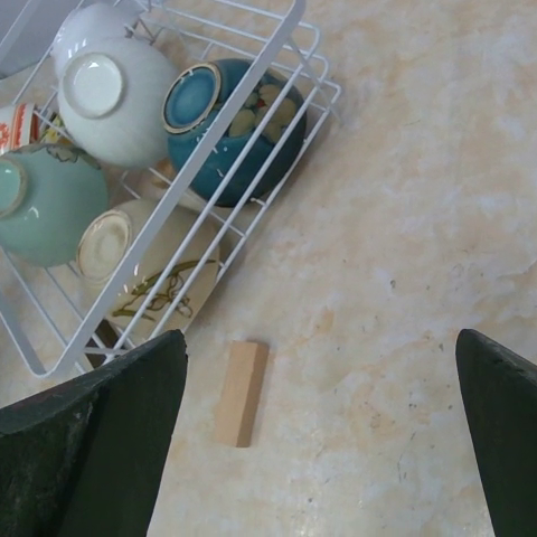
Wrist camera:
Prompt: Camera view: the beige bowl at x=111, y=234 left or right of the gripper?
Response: left

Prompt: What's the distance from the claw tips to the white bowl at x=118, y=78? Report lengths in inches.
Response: 14.1

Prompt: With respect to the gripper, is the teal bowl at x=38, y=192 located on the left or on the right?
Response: left

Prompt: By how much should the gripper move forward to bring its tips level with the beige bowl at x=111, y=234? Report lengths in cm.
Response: 17.6

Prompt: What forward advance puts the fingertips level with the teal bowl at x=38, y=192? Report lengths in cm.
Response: 23.2

